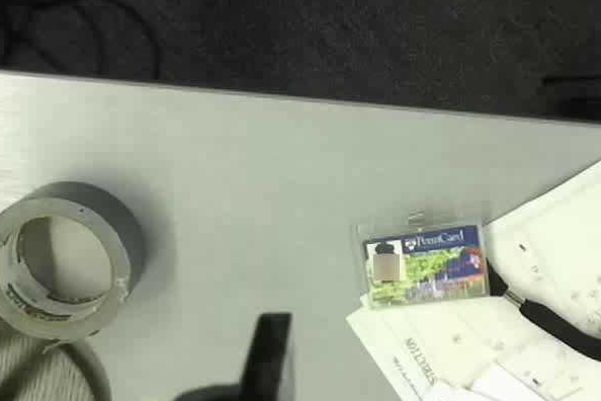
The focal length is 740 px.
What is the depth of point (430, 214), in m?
0.55
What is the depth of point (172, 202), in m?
0.54
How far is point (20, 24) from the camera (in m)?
1.26
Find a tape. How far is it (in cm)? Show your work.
Pixel: (49, 315)
Opposite edges: (4, 318), (119, 202)
Size in pixels = sqrt((119 - 4)^2 + (318 - 202)^2) = 163 px
True size ≈ 11.1 cm
Depth = focal length * true size / size in pixels = 740 * 11.1 / 163 = 50.4 cm
